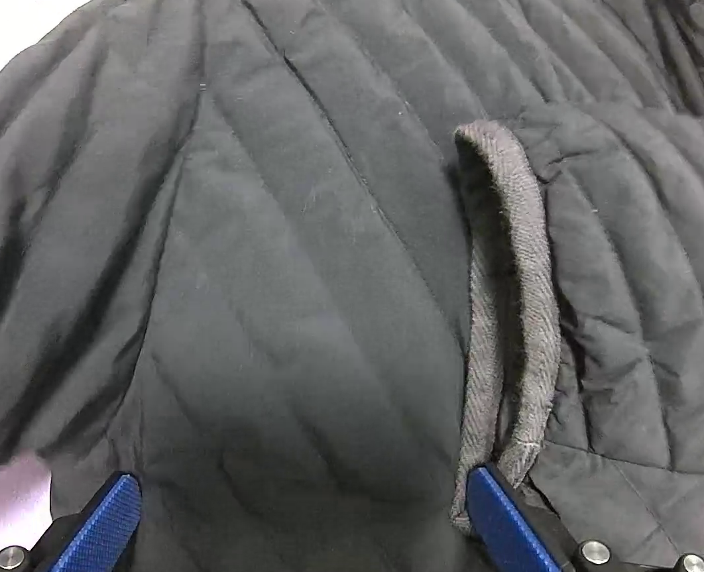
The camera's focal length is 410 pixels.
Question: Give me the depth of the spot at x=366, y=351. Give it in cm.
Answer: approx. 11 cm

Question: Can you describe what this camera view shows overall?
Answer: A dark grey quilted garment or cloth fills most of the view, with stitched lines running across it and a lighter grey trimmed opening on the right. Two gripper fingers with blue textured pads reach in from the bottom edge. A small area of pale background shows at the left corners.

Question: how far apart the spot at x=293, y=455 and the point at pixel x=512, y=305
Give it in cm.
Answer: approx. 7 cm

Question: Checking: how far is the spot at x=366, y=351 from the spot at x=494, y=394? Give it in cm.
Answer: approx. 4 cm

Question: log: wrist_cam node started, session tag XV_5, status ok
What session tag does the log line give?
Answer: XV_5

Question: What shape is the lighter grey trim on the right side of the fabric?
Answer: It is a long, narrow loop that curves at the top.

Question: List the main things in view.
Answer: Dark quilted fabric, grey trim, two blue-padded gripper fingers

